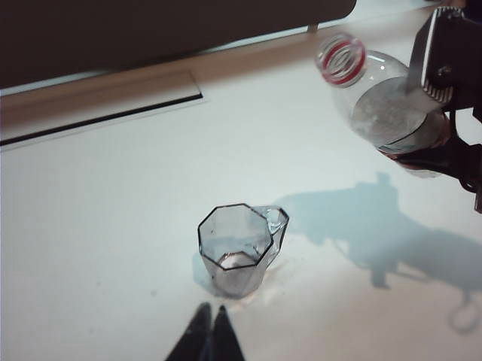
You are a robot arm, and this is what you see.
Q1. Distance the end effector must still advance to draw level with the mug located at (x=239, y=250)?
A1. Roughly 10.9 in ahead of the tips.

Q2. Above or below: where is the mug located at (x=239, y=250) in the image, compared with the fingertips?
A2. In the image, the mug located at (x=239, y=250) is above the fingertips.

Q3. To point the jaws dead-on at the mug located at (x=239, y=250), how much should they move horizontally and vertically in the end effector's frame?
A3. Move 0.1 in left and 8.3 in down.

